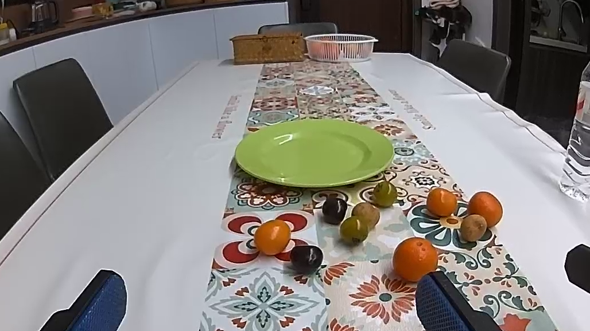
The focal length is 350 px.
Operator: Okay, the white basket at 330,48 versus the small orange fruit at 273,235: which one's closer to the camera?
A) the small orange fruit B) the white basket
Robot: A)
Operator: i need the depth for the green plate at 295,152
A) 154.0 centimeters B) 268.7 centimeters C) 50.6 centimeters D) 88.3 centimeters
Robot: C)
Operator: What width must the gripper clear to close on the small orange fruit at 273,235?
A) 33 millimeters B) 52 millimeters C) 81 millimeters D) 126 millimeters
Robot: A)
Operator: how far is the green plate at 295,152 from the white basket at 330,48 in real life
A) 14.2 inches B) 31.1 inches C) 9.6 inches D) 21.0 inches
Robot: B)
